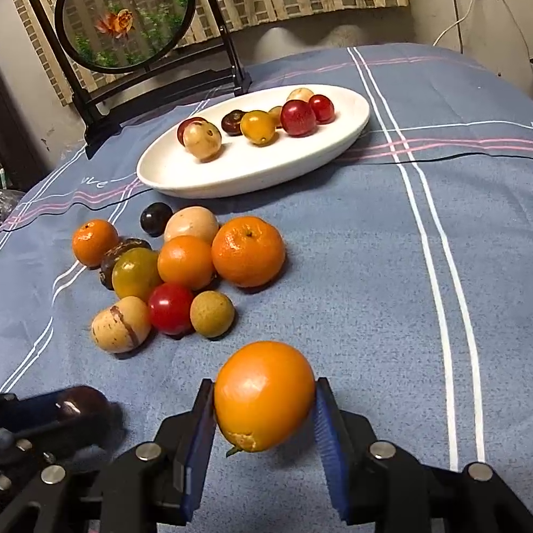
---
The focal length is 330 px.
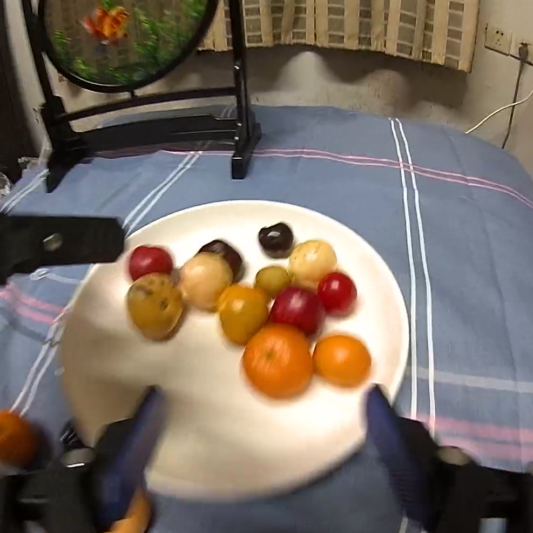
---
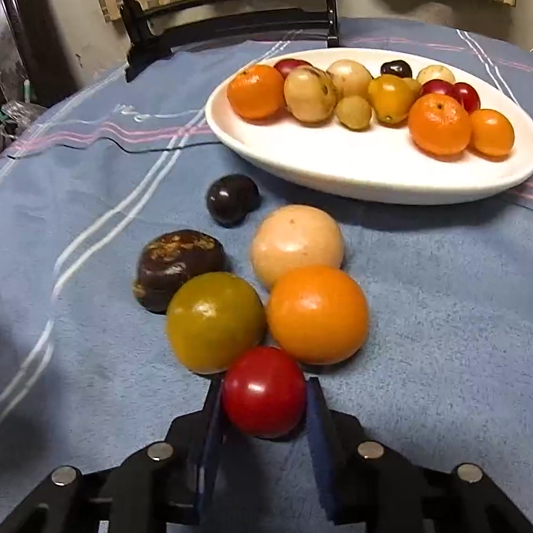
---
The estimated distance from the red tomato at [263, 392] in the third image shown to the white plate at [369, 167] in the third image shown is 0.161 m.
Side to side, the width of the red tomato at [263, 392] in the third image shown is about 0.028 m.
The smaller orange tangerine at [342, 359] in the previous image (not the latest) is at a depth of 0.195 m.
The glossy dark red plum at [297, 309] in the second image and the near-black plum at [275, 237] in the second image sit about 0.091 m from each other.
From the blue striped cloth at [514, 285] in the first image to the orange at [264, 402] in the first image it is 0.154 m.
